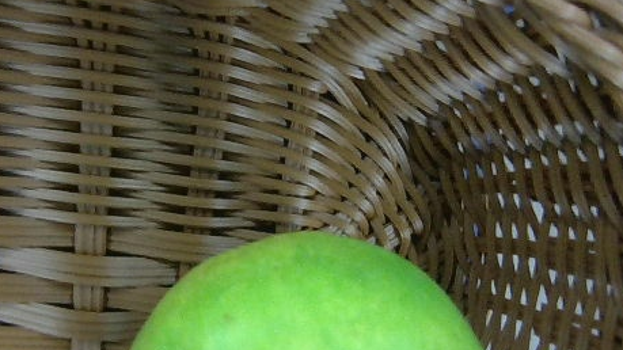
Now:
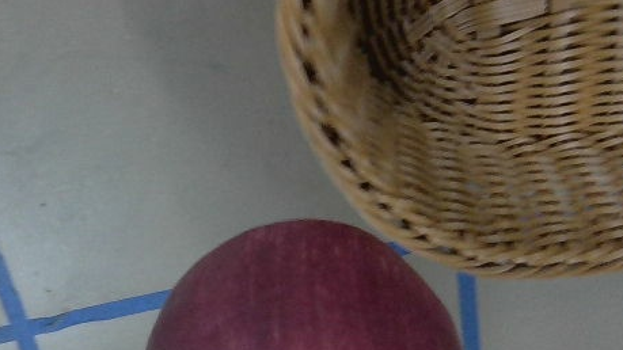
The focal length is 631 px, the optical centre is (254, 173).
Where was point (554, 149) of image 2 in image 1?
out of view
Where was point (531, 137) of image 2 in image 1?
out of view
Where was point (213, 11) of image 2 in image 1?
out of view
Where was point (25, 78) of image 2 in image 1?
out of view
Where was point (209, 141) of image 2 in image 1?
out of view
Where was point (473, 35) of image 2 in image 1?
out of view
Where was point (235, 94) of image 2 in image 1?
out of view
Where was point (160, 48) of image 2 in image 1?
out of view
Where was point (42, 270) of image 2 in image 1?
out of view
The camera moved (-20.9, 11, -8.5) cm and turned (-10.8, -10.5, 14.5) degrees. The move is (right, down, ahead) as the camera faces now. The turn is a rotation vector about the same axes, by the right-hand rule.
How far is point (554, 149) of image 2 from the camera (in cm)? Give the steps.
In image 1: out of view, so can't triangulate
Depth ~ 29.6 cm
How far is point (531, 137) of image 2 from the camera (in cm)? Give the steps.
In image 1: out of view, so can't triangulate
Depth ~ 30.0 cm
